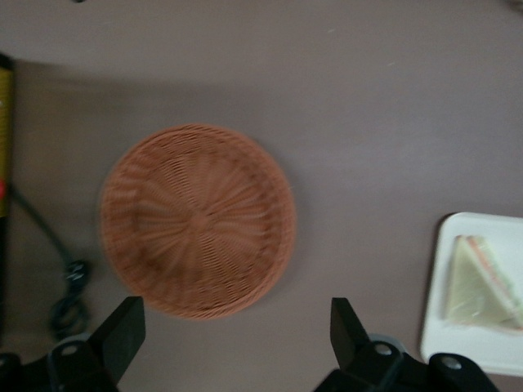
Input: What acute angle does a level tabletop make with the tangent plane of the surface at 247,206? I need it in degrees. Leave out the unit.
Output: 5
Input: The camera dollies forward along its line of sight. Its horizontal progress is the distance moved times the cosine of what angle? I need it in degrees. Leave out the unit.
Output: 86
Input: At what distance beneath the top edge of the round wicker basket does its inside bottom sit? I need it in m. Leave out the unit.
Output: 0.049
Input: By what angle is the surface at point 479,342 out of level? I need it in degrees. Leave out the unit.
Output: 1
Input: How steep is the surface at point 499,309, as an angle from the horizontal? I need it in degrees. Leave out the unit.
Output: 1
